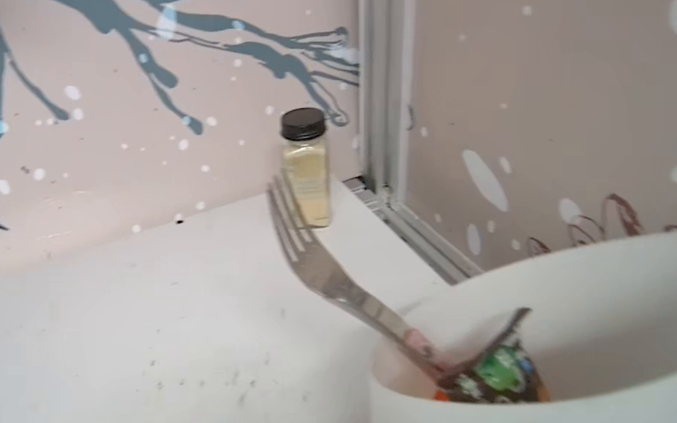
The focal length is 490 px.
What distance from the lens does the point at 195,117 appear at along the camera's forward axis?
20.78 inches

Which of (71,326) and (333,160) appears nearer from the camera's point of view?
(71,326)

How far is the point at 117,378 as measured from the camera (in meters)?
0.346

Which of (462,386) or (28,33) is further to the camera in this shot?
(28,33)

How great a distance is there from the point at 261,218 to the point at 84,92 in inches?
8.80

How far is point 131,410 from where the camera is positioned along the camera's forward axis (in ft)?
1.064

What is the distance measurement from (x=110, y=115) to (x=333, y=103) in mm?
252

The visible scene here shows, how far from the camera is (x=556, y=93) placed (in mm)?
438

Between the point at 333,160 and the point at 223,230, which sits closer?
the point at 223,230

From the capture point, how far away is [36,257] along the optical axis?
1.540 ft

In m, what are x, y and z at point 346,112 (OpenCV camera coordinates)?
(0.002, -0.105, 0.604)

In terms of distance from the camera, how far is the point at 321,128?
0.470m

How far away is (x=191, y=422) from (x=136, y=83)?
0.330 meters

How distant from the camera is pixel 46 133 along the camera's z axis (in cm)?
46.3

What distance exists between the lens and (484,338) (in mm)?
265

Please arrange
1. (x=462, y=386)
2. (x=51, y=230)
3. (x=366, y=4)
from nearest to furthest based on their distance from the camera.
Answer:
(x=462, y=386) → (x=51, y=230) → (x=366, y=4)

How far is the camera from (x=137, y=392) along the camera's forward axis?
0.338m

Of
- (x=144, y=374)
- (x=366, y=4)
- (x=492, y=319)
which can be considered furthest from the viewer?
(x=366, y=4)

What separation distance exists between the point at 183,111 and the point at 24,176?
18.4 cm

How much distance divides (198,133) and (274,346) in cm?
25.9

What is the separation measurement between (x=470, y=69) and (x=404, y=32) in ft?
0.268

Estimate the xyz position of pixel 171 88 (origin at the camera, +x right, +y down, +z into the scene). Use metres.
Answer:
(-0.179, -0.122, 0.506)

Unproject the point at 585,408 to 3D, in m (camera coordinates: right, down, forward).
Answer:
(0.070, 0.056, 0.165)
